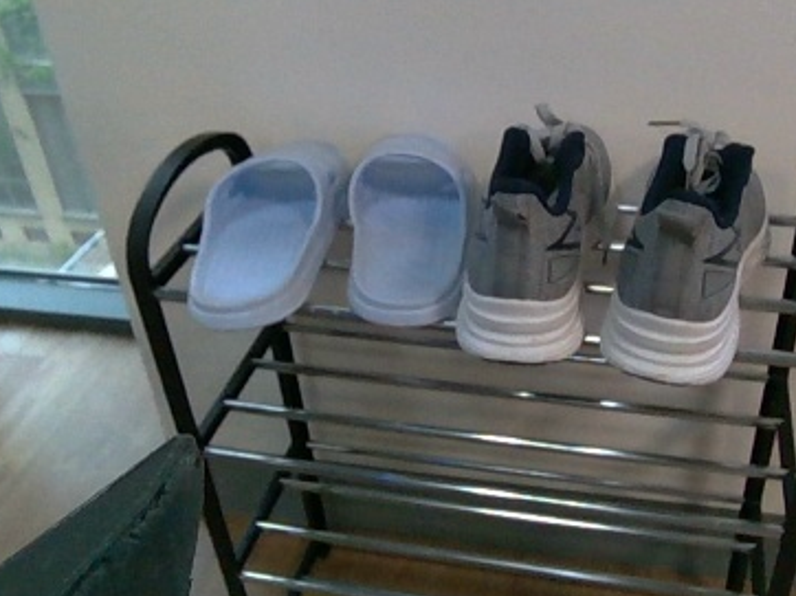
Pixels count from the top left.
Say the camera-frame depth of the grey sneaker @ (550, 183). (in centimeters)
Approximately 54 cm
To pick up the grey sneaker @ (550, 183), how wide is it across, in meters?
Approximately 0.06 m
